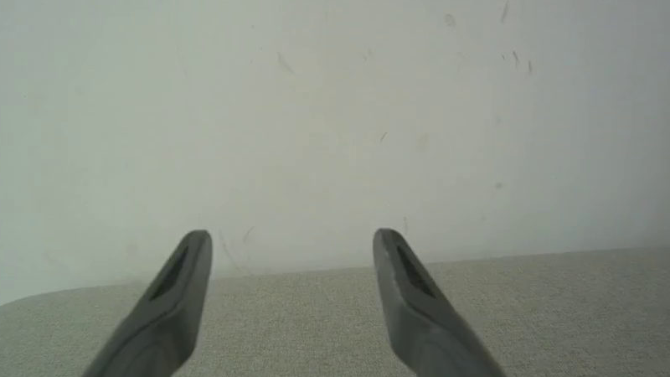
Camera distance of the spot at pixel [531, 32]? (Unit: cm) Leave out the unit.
48.9

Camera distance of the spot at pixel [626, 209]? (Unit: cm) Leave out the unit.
58.9

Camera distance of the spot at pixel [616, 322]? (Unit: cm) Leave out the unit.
32.9

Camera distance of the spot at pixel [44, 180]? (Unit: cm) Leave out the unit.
52.9

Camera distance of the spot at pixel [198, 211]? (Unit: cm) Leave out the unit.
56.2

